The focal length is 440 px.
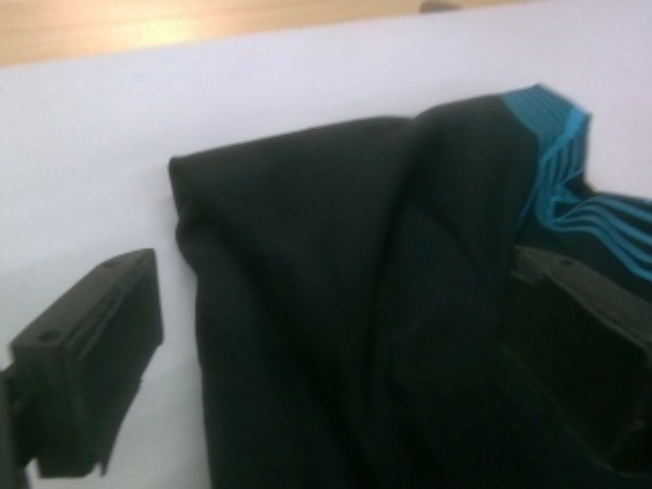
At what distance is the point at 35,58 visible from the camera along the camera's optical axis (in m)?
0.209

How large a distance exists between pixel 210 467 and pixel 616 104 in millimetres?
318

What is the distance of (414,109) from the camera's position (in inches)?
9.37

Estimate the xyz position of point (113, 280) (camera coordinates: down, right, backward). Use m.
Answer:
(0.007, -0.040, -0.080)

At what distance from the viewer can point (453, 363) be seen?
14.1cm

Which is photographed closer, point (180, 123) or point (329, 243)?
point (329, 243)

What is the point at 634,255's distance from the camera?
17.5 centimetres

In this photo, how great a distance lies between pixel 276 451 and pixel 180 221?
82 millimetres

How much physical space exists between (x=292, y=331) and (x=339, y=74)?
15.9 cm

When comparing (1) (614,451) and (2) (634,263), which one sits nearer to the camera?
(1) (614,451)

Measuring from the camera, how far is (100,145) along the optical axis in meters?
0.171

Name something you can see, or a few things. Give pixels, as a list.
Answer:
- black cloth [345,337]

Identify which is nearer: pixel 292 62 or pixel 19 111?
pixel 19 111

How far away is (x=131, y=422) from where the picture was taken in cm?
12.4

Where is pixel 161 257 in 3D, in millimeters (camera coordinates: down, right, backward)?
(5, -59, -154)

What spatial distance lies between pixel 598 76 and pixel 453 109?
173 mm

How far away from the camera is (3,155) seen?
15.6 cm

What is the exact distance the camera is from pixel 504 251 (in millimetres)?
173
